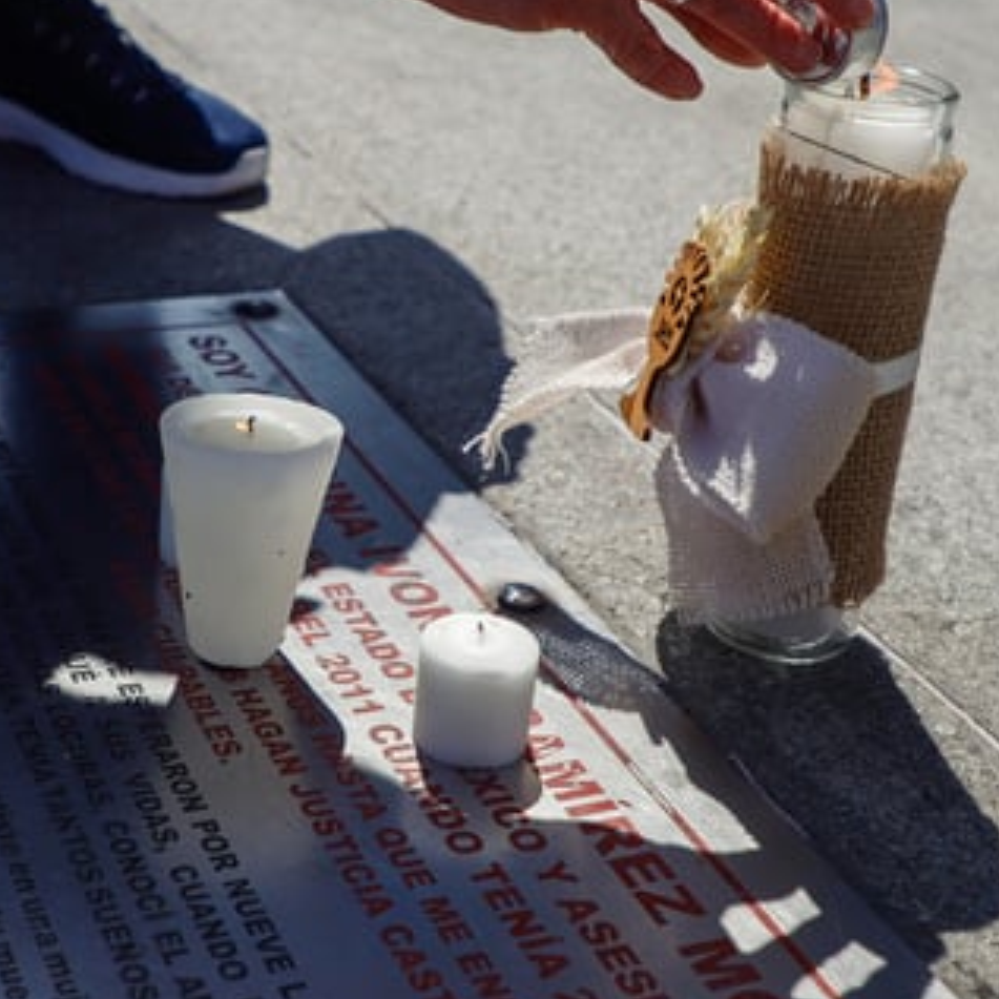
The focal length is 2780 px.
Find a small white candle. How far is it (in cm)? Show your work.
Pixel: (244, 515)
Endpoints: (228, 666), (256, 395)
Span in the image = √((256 − 228)² + (666 − 395)²) = 272 px
True span ≈ 9.1 cm
Distance = focal length × true span ÷ span in the image = 2780 × 9.1 ÷ 272 = 93.0 cm
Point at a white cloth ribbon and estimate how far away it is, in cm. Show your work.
Pixel: (723, 445)
Endpoints: (543, 323), (833, 562)
Span in the image = √((833 − 543)² + (562 − 323)²) = 376 px
True span ≈ 12.9 cm
Distance = focal length × true span ÷ span in the image = 2780 × 12.9 ÷ 376 = 95.4 cm
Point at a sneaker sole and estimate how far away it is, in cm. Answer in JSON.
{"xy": [39, 133], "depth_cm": 146.8}
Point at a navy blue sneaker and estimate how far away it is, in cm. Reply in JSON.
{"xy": [51, 83], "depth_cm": 144.9}
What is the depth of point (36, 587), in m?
1.01
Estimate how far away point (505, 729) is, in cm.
91.5
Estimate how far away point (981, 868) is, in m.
0.91
